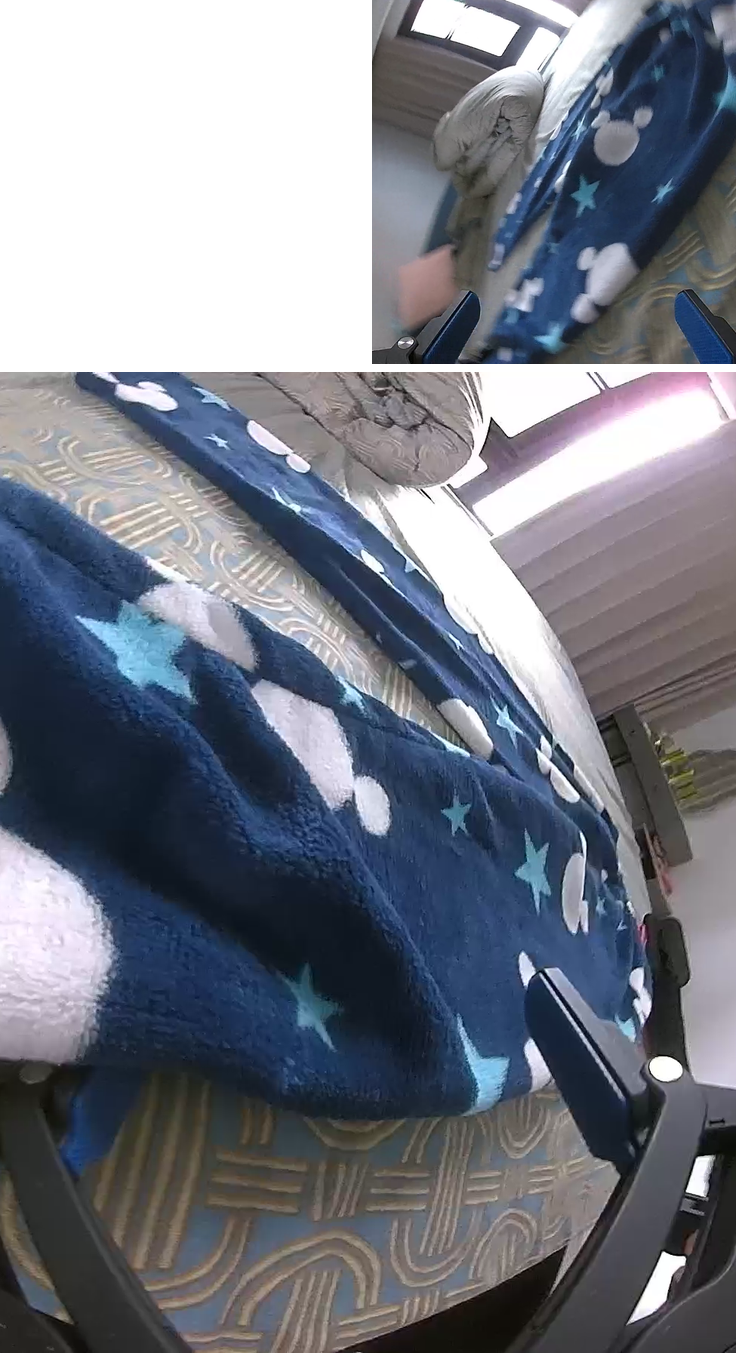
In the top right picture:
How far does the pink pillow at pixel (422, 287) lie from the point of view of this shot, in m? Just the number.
1.041
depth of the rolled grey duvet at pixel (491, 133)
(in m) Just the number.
0.997
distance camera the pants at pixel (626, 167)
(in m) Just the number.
0.252
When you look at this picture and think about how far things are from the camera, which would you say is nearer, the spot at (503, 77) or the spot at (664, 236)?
spot at (664, 236)
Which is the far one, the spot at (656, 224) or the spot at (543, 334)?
spot at (543, 334)
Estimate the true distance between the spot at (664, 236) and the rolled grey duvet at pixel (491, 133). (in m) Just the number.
0.938
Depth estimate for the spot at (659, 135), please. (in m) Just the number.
0.221
